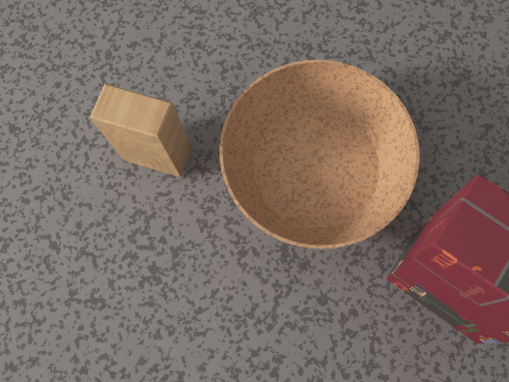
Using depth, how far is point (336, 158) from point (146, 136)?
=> About 3.8 inches
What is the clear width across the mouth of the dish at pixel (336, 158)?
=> About 3.5 inches
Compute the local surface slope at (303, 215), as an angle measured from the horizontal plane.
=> About 0 degrees
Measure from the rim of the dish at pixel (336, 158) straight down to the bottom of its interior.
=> About 1.0 inches
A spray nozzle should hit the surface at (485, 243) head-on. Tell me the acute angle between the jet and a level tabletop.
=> About 90 degrees
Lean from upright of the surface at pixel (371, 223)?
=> About 26 degrees
